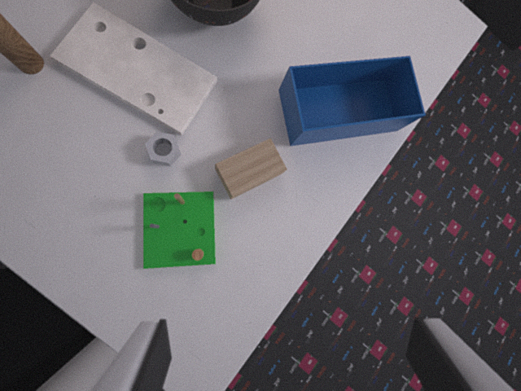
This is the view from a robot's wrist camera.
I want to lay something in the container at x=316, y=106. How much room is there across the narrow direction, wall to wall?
Roughly 8.3 centimetres

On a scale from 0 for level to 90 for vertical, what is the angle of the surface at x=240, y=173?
Roughly 0 degrees

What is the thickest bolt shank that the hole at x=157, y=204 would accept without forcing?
Roughly 2.0 centimetres

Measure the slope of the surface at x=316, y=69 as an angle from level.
Roughly 88 degrees

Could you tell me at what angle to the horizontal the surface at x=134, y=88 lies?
Roughly 0 degrees

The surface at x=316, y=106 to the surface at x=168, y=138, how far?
Roughly 22.4 centimetres

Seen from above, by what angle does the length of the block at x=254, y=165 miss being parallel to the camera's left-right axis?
Roughly 28 degrees

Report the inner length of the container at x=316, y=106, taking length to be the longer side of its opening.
Roughly 17.4 centimetres

